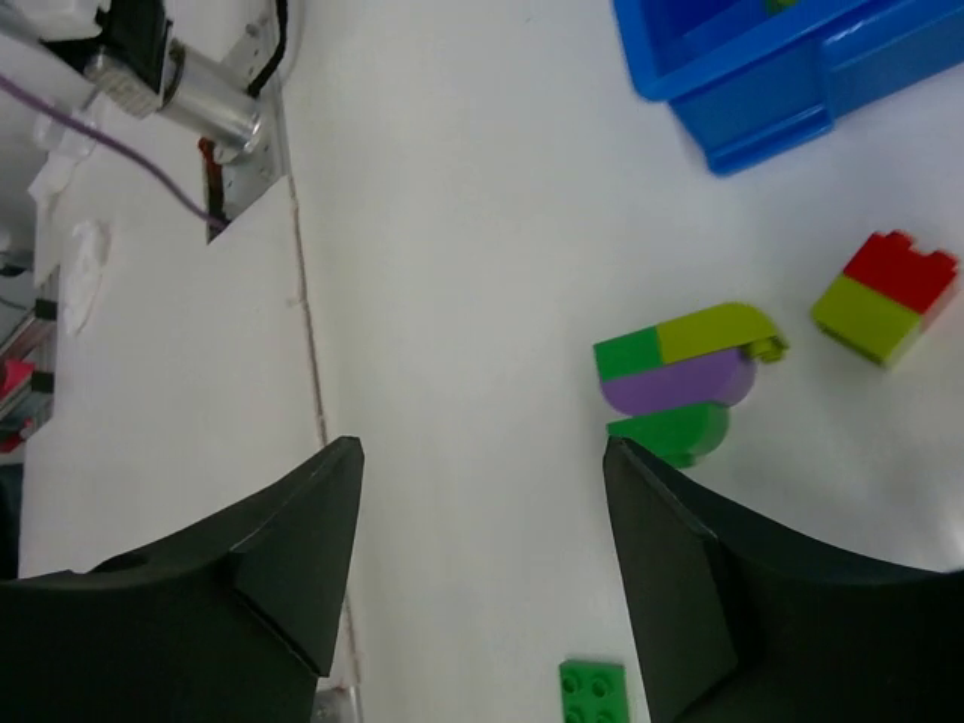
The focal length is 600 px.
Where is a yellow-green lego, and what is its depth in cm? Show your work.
Position in the image: (731, 324)
Endpoints: (657, 334), (779, 332)
Apparent size = sqrt((779 - 657)**2 + (334 - 332)**2) = 122 px
True size ~ 5.0 cm
Depth = focal length * true size / apparent size = 600 * 5.0 / 122 = 24.6 cm
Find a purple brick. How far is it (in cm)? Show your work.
Position in the image: (717, 377)
Endpoints: (612, 405), (755, 371)
Apparent size = sqrt((755 - 612)**2 + (405 - 371)**2) = 147 px
True size ~ 6.3 cm
Depth = focal length * true size / apparent size = 600 * 6.3 / 147 = 25.7 cm
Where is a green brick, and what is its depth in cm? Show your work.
Position in the image: (594, 686)
Endpoints: (562, 691), (625, 691)
Apparent size = 625 - 562 = 63 px
True size ~ 3.1 cm
Depth = focal length * true size / apparent size = 600 * 3.1 / 63 = 29.5 cm
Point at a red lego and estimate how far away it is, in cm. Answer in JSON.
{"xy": [919, 279], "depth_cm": 21.0}
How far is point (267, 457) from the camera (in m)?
0.47
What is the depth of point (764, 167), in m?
0.28
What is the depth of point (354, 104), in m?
0.48
